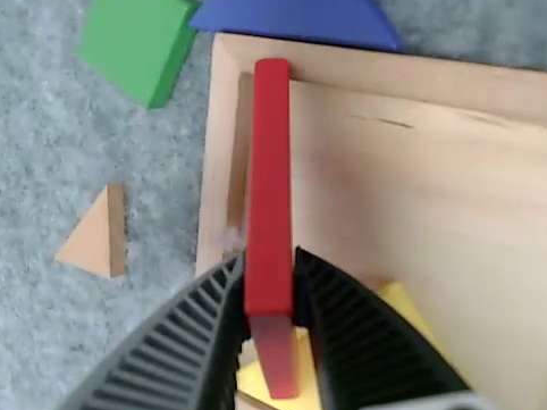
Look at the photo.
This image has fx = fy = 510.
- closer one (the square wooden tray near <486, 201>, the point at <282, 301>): point at <282, 301>
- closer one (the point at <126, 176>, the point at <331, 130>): point at <331, 130>
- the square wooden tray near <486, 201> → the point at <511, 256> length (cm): 1.5
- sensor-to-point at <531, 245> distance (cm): 12.4
